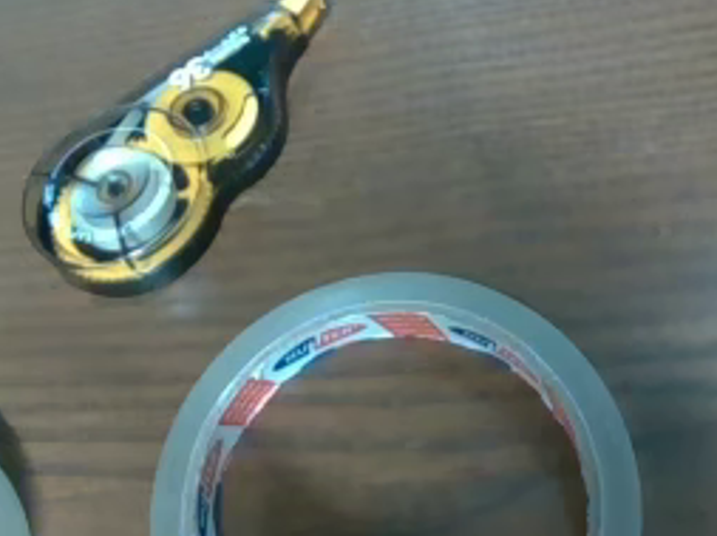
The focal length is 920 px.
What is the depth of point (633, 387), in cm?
18.6
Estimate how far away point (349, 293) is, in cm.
19.7
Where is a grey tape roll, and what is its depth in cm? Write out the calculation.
Position in the image: (401, 304)
Edges: (151, 520), (639, 520)
Size in the image = 639 - 151 = 488 px
True size: about 9.3 cm
Depth = focal length * true size / size in the image = 920 * 9.3 / 488 = 17.5 cm
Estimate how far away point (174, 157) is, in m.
0.23
